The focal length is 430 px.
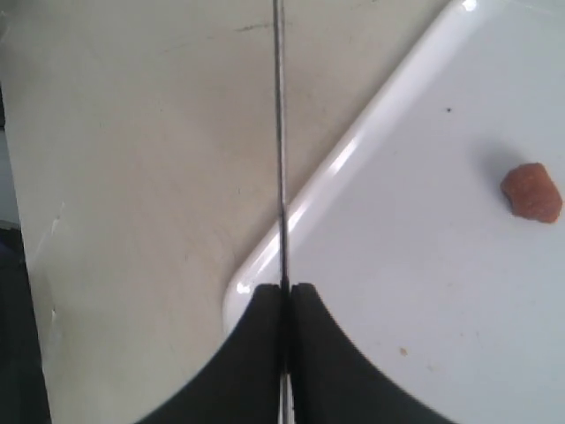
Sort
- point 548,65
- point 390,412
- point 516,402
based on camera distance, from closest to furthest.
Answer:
point 390,412 → point 516,402 → point 548,65

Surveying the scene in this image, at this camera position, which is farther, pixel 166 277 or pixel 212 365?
pixel 166 277

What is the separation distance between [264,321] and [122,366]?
27.7 centimetres

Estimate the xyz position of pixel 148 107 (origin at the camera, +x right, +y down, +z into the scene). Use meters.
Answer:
(-0.127, -0.084, 0.419)

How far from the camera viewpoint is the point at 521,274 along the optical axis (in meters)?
0.187

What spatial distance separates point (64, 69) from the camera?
0.576 metres

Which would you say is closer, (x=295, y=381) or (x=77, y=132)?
(x=295, y=381)

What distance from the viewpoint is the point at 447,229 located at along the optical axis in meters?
0.211

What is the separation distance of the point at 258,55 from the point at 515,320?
25.6cm

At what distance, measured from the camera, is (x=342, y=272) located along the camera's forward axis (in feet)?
0.778

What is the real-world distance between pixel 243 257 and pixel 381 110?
127 mm

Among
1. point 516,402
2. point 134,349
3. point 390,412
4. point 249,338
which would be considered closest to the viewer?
point 390,412

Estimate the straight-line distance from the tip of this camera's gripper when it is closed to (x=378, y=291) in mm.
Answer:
114

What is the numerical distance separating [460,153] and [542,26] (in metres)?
0.073

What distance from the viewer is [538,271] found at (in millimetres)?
184

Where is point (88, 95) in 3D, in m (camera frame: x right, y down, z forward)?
(-0.222, -0.115, 0.506)

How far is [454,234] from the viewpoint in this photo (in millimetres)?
209

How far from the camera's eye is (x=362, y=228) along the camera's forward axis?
0.239 meters

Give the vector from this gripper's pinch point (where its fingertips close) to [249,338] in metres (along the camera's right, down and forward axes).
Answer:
(-0.008, -0.005, -0.033)

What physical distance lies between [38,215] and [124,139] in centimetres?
15.0

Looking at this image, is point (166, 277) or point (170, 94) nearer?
point (166, 277)

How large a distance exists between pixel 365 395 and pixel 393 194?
0.175m

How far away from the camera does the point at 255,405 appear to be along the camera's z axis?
0.212 ft

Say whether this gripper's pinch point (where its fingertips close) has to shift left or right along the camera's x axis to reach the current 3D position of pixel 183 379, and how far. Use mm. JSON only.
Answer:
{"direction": "left", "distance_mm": 65}

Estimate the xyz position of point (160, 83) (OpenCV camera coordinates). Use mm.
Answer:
(-116, -107, 420)

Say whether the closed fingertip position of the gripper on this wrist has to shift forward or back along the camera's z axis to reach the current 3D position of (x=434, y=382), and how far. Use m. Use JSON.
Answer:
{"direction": "forward", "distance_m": 0.074}

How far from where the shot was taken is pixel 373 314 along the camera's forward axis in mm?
220
